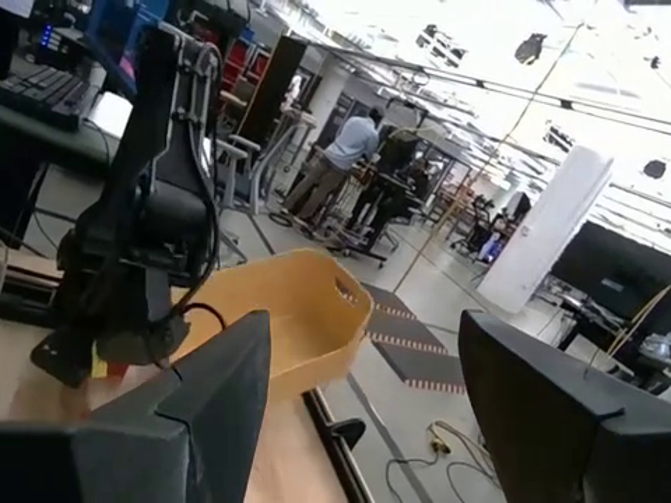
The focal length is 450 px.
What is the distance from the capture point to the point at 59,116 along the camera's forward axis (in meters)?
0.835

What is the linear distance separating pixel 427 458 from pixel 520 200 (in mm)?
4027

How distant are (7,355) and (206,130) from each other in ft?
1.180

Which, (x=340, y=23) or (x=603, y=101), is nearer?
(x=603, y=101)

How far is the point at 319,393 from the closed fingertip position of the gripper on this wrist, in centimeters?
65.5

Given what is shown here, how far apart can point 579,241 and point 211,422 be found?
11.339 ft

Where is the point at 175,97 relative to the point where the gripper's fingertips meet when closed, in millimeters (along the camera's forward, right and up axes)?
(305, -155, 162)

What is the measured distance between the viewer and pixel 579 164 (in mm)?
4839

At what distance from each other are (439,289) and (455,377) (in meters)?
2.140

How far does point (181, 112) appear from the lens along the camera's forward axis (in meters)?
0.414

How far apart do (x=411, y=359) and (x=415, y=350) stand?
0.227m

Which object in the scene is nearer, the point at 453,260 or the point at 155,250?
the point at 155,250

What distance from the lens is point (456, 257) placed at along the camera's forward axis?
6.111 meters

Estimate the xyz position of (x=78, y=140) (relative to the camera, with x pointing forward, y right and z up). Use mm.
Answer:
(845, -490, 212)

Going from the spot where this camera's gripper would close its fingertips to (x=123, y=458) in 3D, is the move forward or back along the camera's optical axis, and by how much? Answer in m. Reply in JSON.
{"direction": "back", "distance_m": 0.065}

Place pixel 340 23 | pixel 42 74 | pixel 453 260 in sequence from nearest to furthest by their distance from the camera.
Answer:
pixel 42 74 < pixel 340 23 < pixel 453 260

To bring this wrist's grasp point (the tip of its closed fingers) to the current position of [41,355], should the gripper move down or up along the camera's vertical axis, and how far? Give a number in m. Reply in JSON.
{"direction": "down", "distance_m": 0.082}

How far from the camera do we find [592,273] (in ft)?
9.602

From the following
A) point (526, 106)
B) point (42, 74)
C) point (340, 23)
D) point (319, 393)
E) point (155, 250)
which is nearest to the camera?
point (155, 250)

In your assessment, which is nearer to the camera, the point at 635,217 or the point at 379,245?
the point at 635,217

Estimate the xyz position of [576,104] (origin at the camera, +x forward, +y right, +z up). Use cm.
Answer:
(474.8, 249.3, 152.7)

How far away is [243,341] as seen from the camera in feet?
0.281

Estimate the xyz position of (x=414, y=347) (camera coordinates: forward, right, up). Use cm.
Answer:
(383.4, 66.1, -80.5)

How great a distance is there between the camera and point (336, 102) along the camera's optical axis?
5725 mm

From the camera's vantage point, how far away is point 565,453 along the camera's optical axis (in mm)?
66

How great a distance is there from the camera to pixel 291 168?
5390 mm

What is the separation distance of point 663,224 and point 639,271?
2473mm
